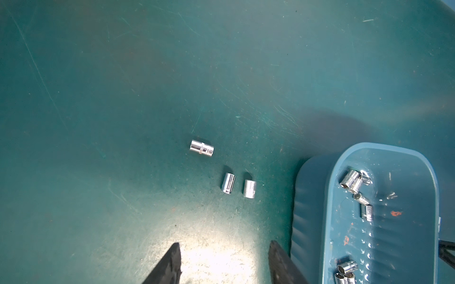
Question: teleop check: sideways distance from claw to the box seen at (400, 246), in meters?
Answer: Something like 0.224 m right.

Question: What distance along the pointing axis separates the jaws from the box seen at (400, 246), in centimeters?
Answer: Approx. 6.4 cm.

